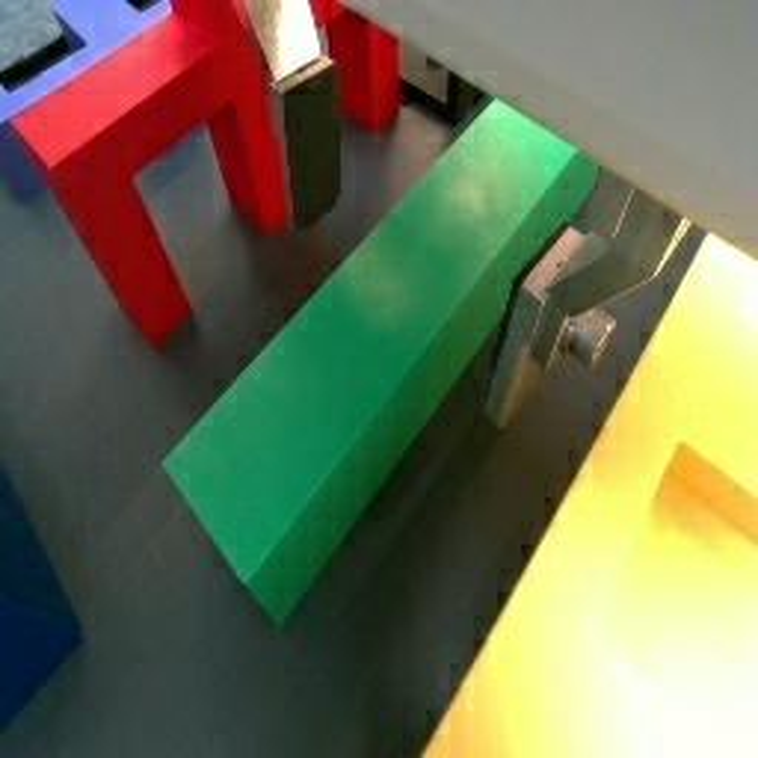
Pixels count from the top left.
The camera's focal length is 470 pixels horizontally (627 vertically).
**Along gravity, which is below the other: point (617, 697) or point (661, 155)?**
Point (617, 697)

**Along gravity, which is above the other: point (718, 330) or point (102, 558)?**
Point (718, 330)

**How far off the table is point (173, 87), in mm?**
65 millimeters

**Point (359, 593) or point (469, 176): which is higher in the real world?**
Point (469, 176)

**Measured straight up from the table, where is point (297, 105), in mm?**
69 millimeters

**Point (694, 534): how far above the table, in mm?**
46 millimeters

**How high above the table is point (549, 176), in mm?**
36 millimeters

